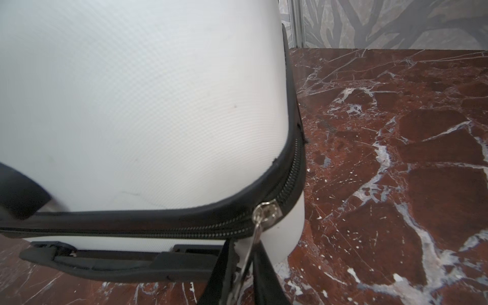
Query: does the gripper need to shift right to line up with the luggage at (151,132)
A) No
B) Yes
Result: A
